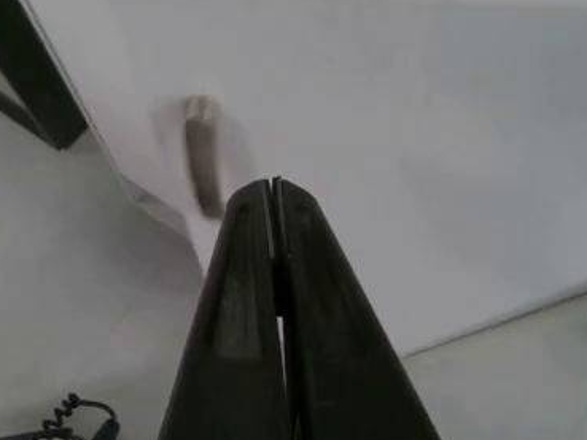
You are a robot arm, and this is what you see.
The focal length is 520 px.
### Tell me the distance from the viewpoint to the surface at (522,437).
91.6 cm

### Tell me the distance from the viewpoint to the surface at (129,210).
101.7 cm

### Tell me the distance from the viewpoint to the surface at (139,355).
94.4 cm

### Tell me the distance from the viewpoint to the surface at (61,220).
100.8 cm

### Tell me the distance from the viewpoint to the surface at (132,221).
101.2 cm

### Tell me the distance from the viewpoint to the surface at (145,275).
98.6 cm

